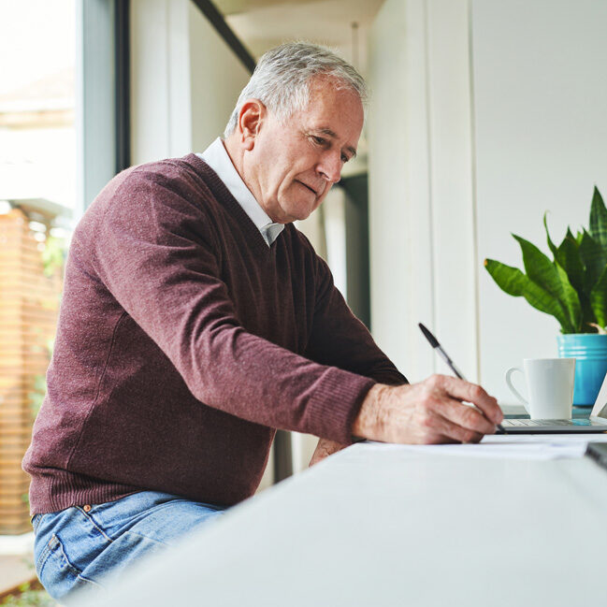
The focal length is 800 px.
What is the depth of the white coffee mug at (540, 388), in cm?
131.5
